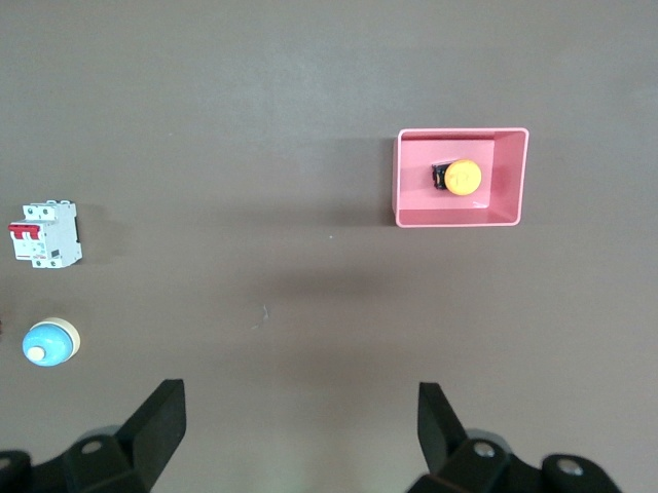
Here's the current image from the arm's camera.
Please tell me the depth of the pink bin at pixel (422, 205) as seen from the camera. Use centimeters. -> Roughly 51.9 cm.
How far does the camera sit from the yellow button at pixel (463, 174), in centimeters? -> Roughly 42.8 cm from the viewpoint.
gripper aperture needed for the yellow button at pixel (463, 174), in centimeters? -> Roughly 3.8 cm.
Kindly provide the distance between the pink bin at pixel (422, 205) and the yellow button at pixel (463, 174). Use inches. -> roughly 3.8 in
